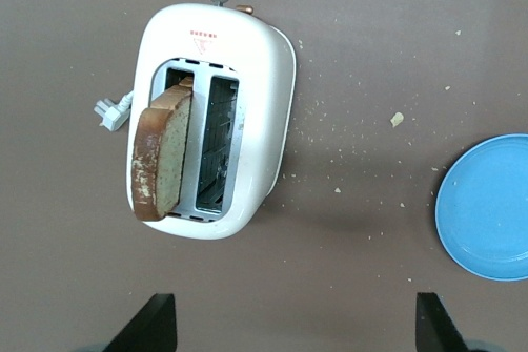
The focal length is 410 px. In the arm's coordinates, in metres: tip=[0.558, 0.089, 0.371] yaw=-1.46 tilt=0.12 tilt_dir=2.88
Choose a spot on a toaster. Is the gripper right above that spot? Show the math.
Toaster: pixel (220, 132)
Going straight down, the gripper lands at: (327, 138)
Offset right in the image ≈ -0.108 m
Offset up in the image ≈ 0.027 m
Image right, in the arm's axes = (cos(yaw), sin(yaw)) = (cos(-1.46), sin(-1.46)) = (0.111, -0.994)
Image up, in the arm's axes = (-sin(yaw), cos(yaw)) = (0.994, 0.111)
Move = offset right × image right + offset up × image up = -0.108 × (0.111, -0.994) + 0.027 × (0.994, 0.111) = (0.015, 0.110) m
Target = tip + move = (0.558, 0.089) + (0.015, 0.110) = (0.573, 0.199) m
Length of the move = √(0.015² + 0.110²) = 0.111 m
Lined up (within 0.02 m)? 0.111 ≥ 0.02, so no
